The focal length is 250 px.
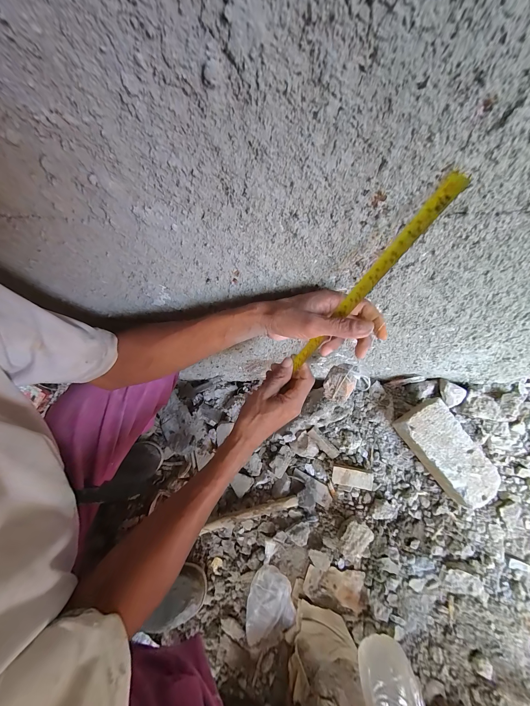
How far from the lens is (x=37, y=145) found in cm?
19.3

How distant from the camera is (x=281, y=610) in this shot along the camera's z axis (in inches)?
19.83

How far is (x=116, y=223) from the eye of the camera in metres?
0.249

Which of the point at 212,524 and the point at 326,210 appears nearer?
the point at 326,210

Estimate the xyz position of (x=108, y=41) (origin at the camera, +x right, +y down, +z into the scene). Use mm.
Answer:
(-88, -176, 143)

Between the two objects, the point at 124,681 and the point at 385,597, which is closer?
the point at 124,681

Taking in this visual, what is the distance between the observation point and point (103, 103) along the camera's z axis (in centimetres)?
16.8

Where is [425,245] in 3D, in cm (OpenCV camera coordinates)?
(16.6, -11.2, 26.3)

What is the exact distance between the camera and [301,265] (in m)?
0.296

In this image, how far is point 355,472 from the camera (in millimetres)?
571

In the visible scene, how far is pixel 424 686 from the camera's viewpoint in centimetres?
45.9

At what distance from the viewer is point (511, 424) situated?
609 mm

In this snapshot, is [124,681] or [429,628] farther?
[429,628]

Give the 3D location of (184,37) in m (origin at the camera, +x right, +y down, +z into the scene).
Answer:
(-0.044, -0.174, 0.139)

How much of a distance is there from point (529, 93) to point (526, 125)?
0.82 inches

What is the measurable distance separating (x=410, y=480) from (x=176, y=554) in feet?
1.756

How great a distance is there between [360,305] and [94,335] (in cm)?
32.3

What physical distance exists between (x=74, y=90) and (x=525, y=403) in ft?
3.120

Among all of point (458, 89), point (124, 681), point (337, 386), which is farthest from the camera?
point (337, 386)

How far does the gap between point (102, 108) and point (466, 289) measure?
40.6 centimetres

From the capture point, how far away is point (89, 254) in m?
0.295

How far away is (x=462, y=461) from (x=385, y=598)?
0.313 metres

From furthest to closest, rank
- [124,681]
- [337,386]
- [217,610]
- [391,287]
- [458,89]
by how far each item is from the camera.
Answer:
1. [217,610]
2. [337,386]
3. [391,287]
4. [124,681]
5. [458,89]
